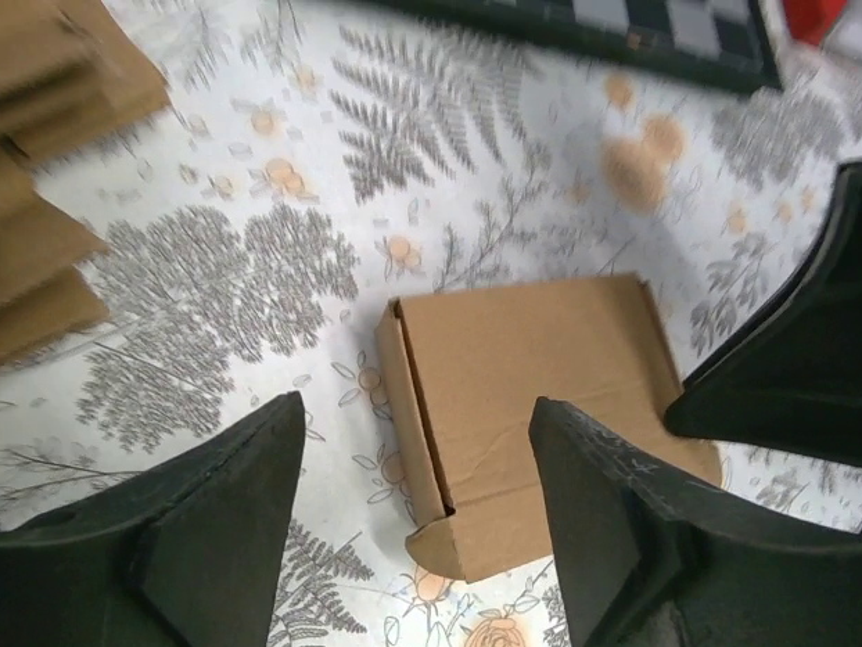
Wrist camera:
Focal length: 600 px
fingers to the chessboard at (696, 40) forward along the tool axis (inches) = 11
gripper lateral delta to the chessboard at (696, 40) (inches) = right by 6
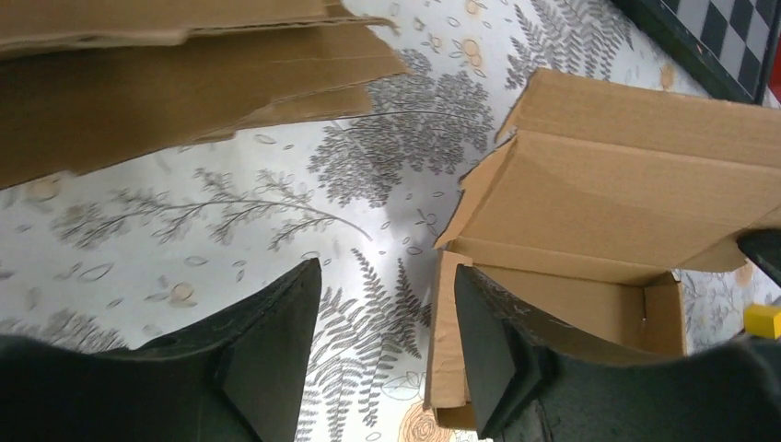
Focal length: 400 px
fingers to the chessboard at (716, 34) forward along the tool axis (inches) = 10
gripper lateral delta to the box at (616, 197) (inches) = right by 4
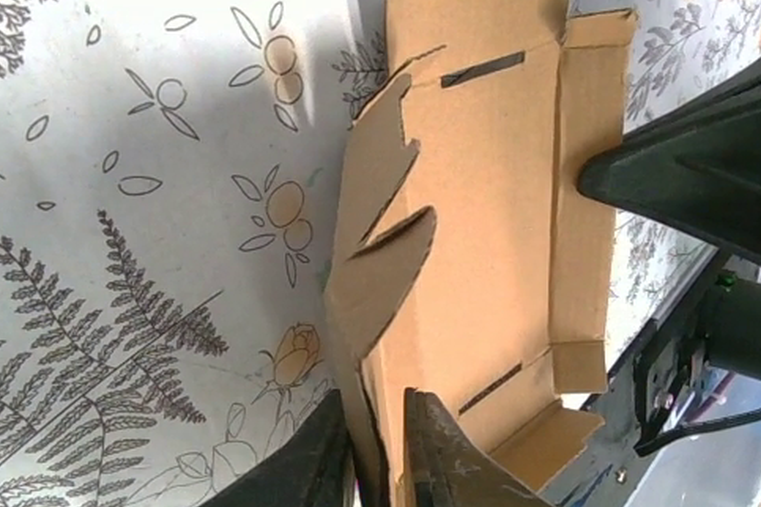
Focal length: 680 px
fingers to the paper box at (465, 293) forward along the tool axis (inches) = 3
gripper lateral delta to the paper box at (465, 293) (inches) = right by 1
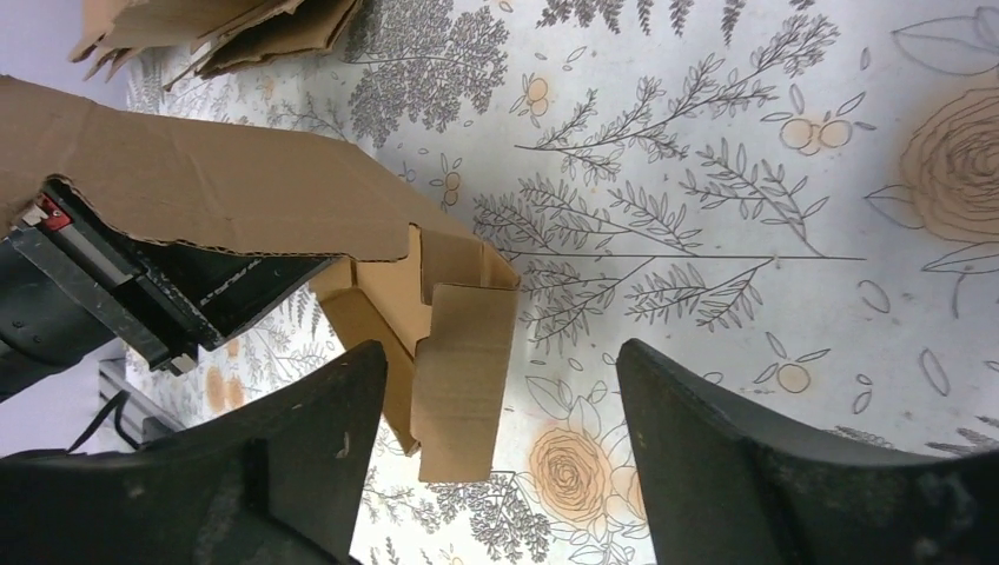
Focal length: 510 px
fingers to the box at (237, 188) forward along the tool axis (inches) = 1
gripper lateral delta to the box at (237, 188) (inches) = left by 3
